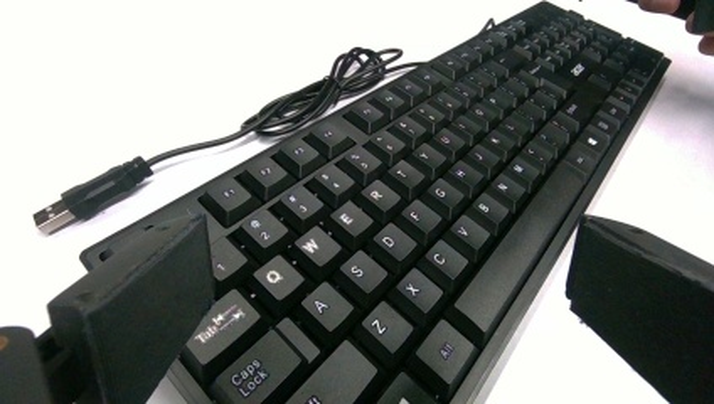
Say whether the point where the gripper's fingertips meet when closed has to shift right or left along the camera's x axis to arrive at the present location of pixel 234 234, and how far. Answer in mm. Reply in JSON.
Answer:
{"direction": "left", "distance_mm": 56}

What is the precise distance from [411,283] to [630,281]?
0.246 feet

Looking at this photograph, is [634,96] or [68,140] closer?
[68,140]

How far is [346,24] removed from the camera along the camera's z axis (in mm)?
302

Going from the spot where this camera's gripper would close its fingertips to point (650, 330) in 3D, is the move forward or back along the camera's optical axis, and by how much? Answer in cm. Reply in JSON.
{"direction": "back", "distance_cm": 4.9}

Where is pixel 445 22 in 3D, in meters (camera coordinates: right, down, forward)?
(0.084, -0.165, 0.336)

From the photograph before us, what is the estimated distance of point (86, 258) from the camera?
0.382 ft

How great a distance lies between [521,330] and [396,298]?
0.06m

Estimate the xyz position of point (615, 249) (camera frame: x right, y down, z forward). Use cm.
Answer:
(4.9, 0.9, 6.8)

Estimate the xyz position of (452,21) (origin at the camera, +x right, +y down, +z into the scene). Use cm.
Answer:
(9.1, -16.9, 34.0)

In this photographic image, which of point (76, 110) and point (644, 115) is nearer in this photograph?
point (76, 110)

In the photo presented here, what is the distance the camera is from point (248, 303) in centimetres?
11.9

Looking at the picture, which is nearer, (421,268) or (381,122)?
(421,268)

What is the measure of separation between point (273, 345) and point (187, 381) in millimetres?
26

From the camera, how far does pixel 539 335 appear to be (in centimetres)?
14.5

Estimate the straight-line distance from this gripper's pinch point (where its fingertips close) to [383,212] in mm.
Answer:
39

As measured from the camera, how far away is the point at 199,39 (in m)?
0.26

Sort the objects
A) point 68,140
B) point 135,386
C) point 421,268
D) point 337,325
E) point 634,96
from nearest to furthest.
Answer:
point 135,386
point 337,325
point 421,268
point 68,140
point 634,96

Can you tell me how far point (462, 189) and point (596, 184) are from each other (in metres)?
0.08

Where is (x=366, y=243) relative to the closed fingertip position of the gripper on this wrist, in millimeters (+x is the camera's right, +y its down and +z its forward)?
(-6, 10, 34)

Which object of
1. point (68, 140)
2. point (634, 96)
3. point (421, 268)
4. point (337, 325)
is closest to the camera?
point (337, 325)

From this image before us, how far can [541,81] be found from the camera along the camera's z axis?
0.815 ft

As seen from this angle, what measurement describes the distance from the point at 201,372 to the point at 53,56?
0.738 ft

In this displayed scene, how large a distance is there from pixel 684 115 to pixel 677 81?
0.06 meters

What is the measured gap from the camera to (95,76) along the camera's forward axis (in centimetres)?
21.2

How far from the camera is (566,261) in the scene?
17.1 centimetres

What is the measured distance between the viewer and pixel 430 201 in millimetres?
162
